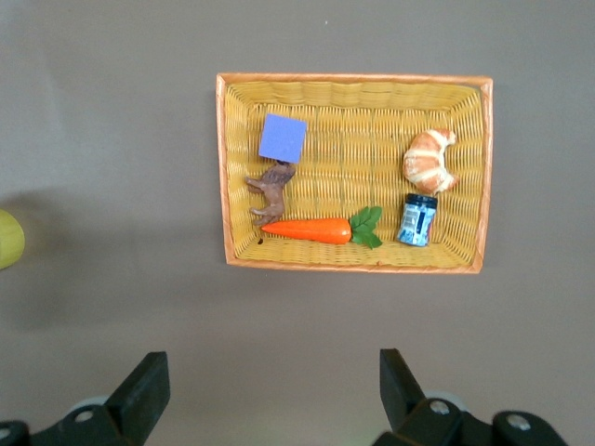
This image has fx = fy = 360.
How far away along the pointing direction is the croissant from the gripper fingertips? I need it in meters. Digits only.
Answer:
0.385
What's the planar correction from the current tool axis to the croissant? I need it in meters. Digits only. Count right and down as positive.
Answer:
[0.201, -0.098]
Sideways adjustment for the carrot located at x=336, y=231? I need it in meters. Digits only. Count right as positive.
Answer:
0.073
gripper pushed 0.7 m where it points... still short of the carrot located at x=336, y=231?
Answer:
No
